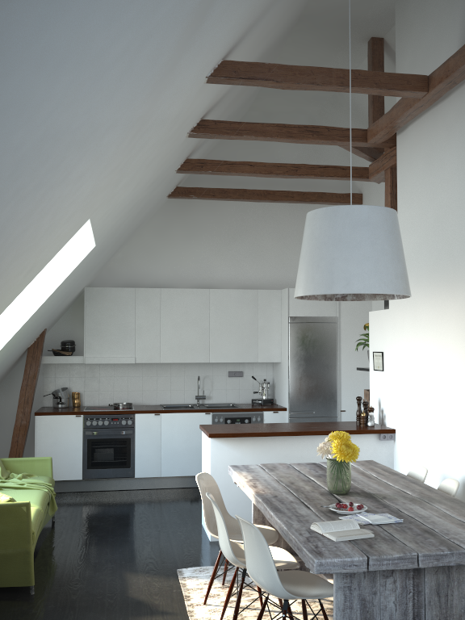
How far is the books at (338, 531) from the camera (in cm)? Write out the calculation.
Edge pixels: (310, 525), (373, 536)
Real size ≈ 30.1 cm
Size in pixels = √((373 − 310)² + (536 − 525)²) = 64 px
Focal length ≈ 720 px
Depth = focal length × real size ÷ size in pixels = 720 × 30.1 ÷ 64 = 338.6 cm
